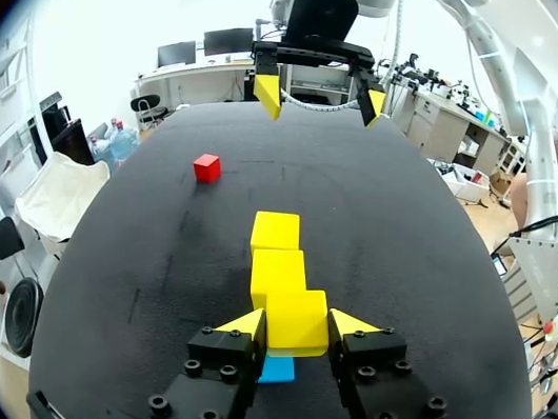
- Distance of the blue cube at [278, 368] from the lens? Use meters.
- 0.127 m
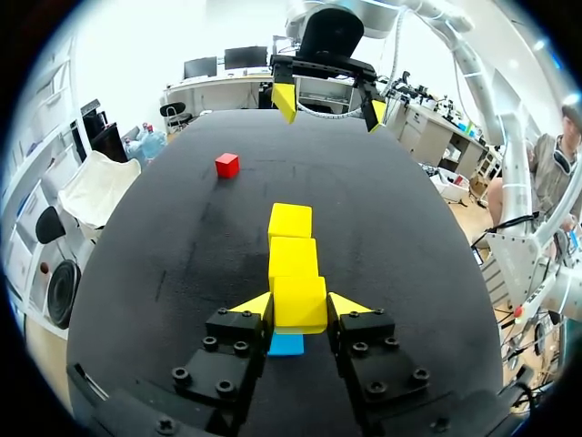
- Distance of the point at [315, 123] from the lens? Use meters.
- 0.524 m
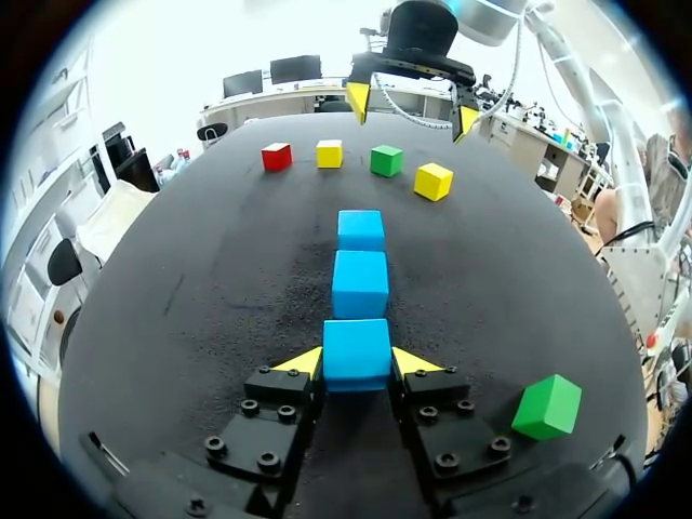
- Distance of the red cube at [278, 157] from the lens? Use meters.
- 0.265 m
